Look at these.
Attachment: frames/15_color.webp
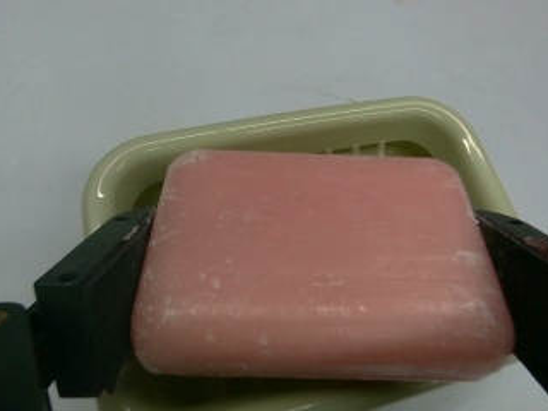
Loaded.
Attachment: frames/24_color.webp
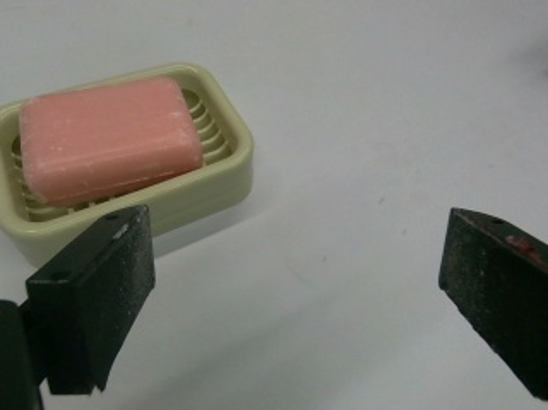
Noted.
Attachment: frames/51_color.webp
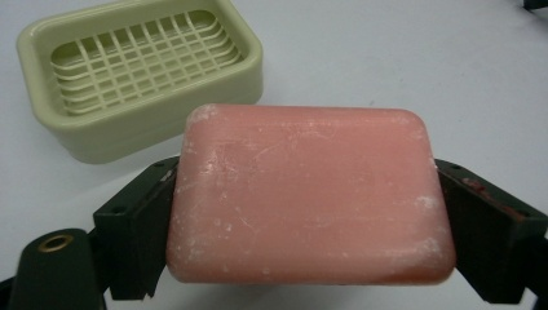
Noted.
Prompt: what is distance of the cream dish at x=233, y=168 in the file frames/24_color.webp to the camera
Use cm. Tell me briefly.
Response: It's roughly 18.2 centimetres from the lens.

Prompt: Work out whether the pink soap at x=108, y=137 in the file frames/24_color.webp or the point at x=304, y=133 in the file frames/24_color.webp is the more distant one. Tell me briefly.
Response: Looks like the point at x=304, y=133 in the file frames/24_color.webp.

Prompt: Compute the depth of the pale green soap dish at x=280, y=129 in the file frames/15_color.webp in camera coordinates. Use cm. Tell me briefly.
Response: 11.5 centimetres or so.

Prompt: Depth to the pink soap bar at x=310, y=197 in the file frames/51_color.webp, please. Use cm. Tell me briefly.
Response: It's 7.2 centimetres away.

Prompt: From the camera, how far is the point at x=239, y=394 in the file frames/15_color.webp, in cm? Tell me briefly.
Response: The depth is 9.0 centimetres.

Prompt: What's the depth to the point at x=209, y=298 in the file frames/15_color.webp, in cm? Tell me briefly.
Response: About 6.8 centimetres.

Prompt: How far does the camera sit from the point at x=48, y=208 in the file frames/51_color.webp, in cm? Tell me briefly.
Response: That's 14.3 centimetres.

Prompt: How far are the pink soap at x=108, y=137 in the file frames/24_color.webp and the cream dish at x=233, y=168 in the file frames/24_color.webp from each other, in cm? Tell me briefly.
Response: Best guess: 5.8 centimetres.

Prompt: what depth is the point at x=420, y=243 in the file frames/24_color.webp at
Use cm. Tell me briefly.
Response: Somewhere near 21.0 centimetres.

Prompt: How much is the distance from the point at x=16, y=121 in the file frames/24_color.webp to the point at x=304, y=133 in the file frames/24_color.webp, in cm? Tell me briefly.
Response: The distance is about 16.2 centimetres.

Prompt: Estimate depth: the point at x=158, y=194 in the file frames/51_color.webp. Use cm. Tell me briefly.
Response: Its depth is about 7.2 centimetres.

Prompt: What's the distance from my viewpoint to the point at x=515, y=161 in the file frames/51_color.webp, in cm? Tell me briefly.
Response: About 18.6 centimetres from the camera.

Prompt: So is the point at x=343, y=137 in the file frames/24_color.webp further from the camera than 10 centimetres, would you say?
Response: Yes

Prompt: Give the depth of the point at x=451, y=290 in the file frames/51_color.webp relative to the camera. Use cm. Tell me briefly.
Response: Around 14.3 centimetres.

